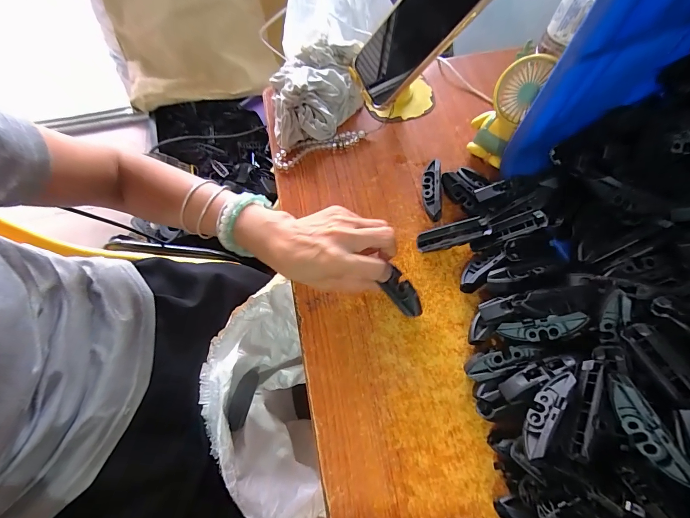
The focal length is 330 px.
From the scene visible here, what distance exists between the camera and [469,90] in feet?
1.455

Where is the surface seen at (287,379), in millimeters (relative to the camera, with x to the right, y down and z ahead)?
(-80, 166, 462)

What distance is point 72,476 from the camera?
298mm

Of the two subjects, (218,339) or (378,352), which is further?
(218,339)

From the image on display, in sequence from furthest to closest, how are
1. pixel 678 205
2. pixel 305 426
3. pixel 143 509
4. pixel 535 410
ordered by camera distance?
1. pixel 305 426
2. pixel 143 509
3. pixel 678 205
4. pixel 535 410

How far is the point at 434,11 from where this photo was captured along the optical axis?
1.091ft

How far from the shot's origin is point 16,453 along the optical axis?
260 millimetres

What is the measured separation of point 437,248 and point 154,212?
0.299m

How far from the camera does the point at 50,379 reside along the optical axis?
27.6cm

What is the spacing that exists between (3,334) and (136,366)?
0.505 ft

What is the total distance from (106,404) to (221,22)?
2.786 feet

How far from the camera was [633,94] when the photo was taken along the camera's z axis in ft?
1.080

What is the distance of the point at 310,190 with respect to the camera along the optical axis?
1.275 feet

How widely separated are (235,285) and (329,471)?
259mm

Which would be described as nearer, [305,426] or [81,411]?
[81,411]

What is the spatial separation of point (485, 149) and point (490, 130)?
22mm

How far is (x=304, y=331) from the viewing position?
0.325 m

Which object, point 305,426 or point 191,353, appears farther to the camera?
point 305,426

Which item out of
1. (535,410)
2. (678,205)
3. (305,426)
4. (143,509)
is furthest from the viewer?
(305,426)

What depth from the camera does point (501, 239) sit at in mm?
335

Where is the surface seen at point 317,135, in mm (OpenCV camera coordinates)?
(-32, -145, 394)

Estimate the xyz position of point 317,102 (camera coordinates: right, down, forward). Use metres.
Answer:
(-0.033, -0.182, 0.389)

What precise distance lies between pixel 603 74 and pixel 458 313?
234 mm
